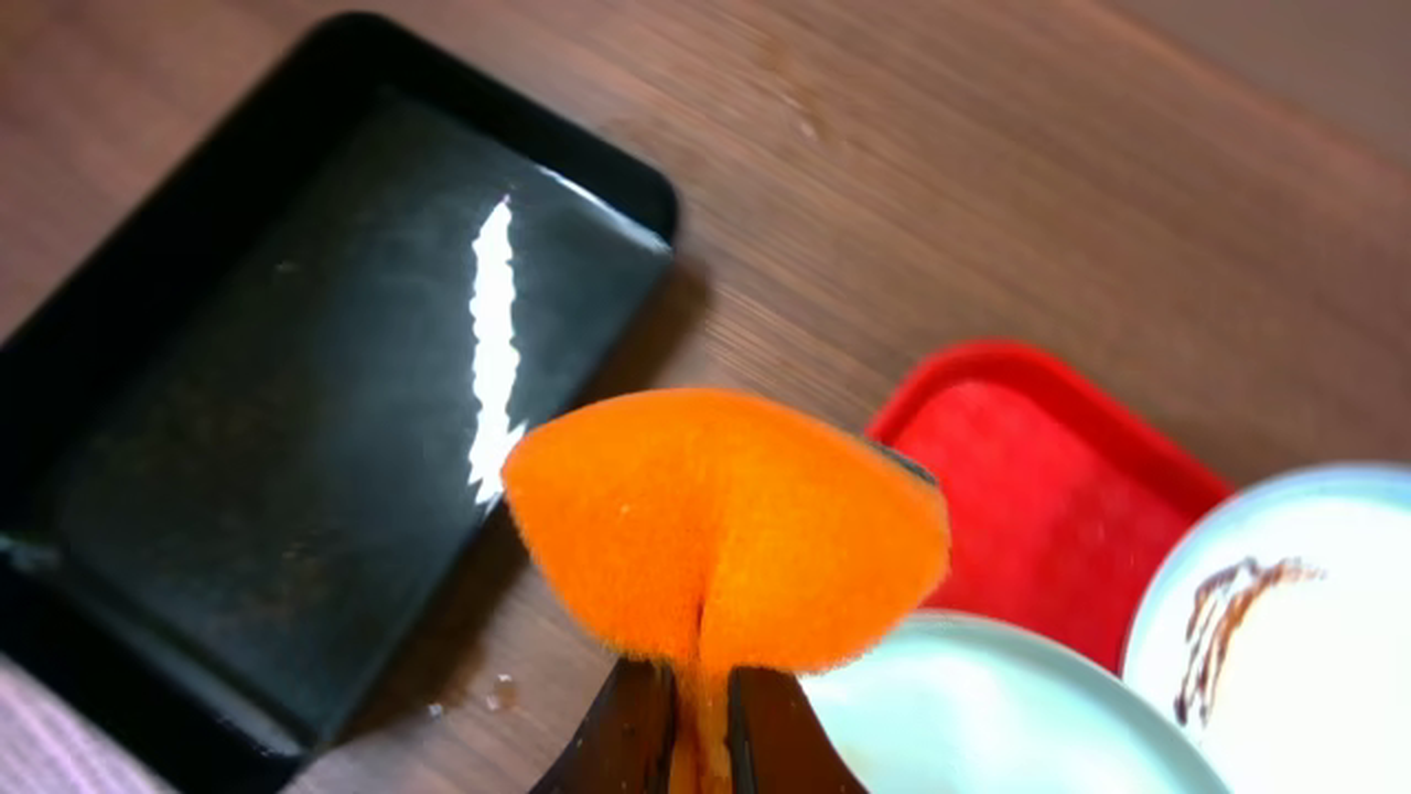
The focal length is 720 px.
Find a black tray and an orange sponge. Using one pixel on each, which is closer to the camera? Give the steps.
Black tray: pixel (281, 376), depth ≈ 29.9 cm
Orange sponge: pixel (737, 539), depth ≈ 8.0 cm
Compare the depths: 8.0 < 29.9
Answer: orange sponge
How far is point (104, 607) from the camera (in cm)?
27.2
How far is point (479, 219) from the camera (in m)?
0.322
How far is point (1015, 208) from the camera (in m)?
0.335
